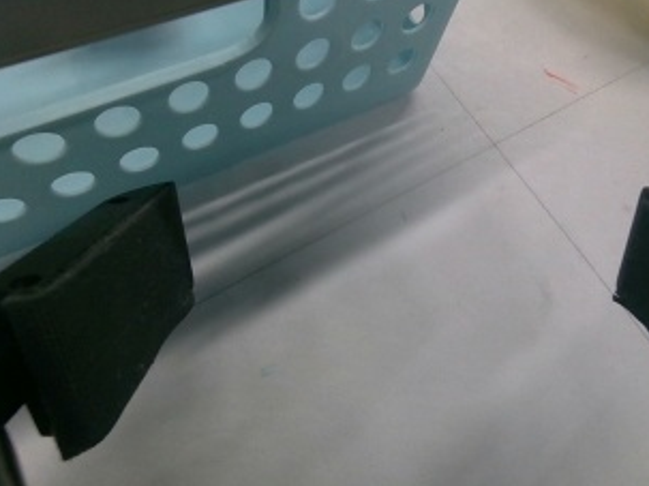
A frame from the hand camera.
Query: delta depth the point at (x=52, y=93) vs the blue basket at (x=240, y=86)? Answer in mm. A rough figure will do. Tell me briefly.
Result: Roughly 37mm farther from the camera.
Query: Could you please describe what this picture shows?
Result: A light blue plastic basket with round holes sits on a pale surface marked with thin crossing lines, with black gripper fingers at the left and right edges.
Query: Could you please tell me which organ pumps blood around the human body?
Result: The heart.
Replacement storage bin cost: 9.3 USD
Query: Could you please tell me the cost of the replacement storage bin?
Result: The replacement storage bin costs 9.3 USD.
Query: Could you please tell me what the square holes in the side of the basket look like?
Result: The holes in the side of the basket are actually round, not square.
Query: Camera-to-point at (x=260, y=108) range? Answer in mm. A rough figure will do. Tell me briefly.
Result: Estimated at 118mm.
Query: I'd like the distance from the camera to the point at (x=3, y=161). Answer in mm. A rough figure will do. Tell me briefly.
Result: Its depth is about 93mm.
